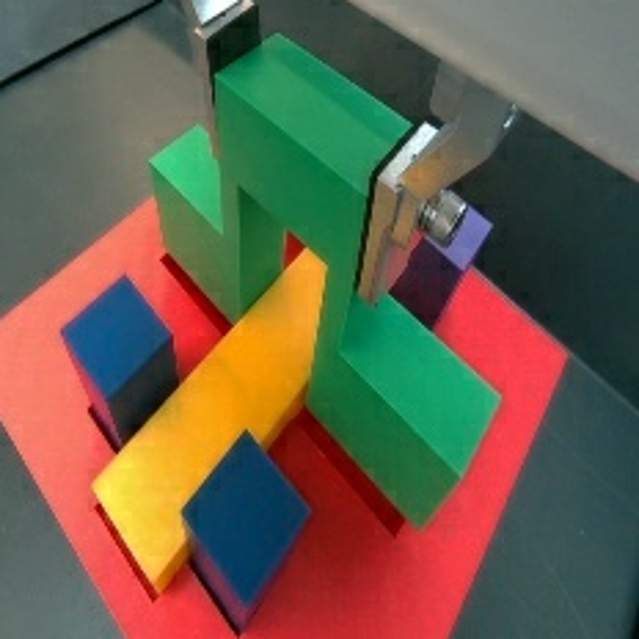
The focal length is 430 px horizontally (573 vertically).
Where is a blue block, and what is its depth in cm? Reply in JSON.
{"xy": [243, 524], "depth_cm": 13.5}
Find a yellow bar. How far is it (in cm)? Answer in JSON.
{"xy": [254, 378], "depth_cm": 18.8}
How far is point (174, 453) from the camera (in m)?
0.171
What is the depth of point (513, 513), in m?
0.256
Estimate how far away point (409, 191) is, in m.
0.102
